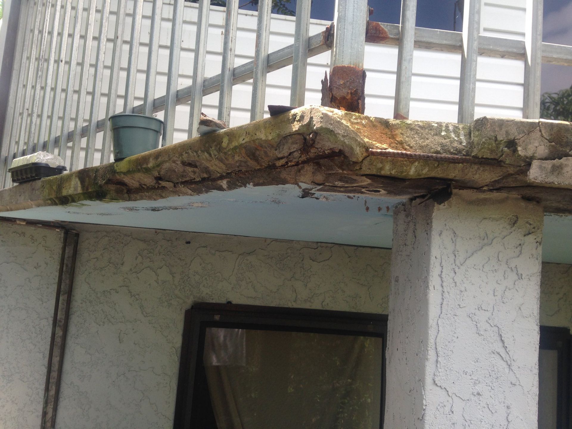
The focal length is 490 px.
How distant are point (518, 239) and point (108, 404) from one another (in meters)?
2.51

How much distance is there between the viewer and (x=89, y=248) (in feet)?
10.1

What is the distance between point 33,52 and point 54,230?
1209 millimetres

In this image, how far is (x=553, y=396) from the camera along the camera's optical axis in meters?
3.26

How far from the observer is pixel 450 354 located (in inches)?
53.7

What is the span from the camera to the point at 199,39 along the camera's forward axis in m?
2.10

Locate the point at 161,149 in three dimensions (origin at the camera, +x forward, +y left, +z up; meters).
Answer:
(1.68, 0.43, 0.22)

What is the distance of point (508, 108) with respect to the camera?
4.49 meters

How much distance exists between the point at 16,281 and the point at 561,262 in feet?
11.2

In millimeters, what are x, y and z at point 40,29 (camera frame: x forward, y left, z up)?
(3314, 1663, 1252)

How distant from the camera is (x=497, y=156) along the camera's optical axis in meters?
1.26

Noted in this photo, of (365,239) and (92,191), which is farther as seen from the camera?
(365,239)

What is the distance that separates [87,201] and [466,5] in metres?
1.68

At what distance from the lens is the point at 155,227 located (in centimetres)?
299

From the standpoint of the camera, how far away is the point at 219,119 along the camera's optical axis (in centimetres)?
184

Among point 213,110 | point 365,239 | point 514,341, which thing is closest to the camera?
point 514,341

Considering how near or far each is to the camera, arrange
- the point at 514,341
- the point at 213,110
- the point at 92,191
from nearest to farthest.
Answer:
1. the point at 514,341
2. the point at 92,191
3. the point at 213,110

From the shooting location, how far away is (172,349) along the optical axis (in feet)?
9.79

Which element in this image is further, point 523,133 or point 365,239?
point 365,239

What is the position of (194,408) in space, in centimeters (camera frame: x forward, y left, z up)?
(296, 55, -117)

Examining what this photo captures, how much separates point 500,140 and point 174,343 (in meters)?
2.35

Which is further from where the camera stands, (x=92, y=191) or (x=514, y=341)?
(x=92, y=191)

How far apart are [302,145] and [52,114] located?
2.21 m
